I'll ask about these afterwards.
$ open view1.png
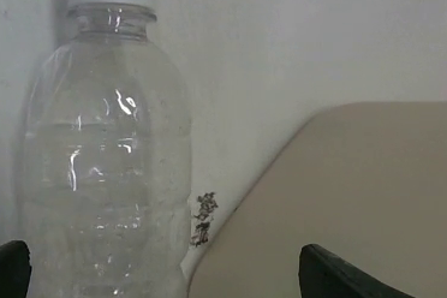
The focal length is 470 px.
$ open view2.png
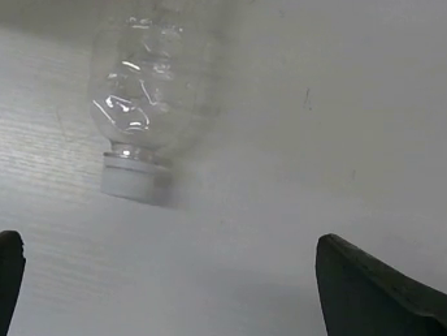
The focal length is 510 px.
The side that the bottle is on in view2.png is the left.
